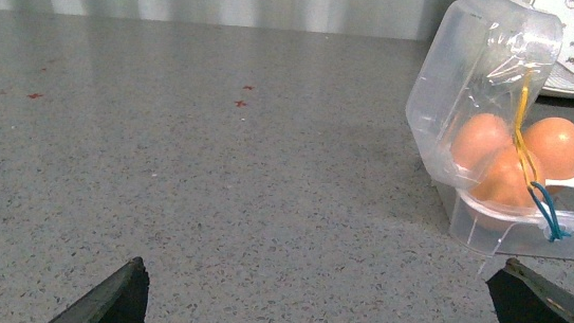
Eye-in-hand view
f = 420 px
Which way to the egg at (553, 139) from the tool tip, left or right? right
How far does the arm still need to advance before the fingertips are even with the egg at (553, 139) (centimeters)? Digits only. 17.5
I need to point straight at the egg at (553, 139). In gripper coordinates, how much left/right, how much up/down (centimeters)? right by 17.0 / down by 4.2
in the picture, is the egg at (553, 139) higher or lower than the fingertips higher
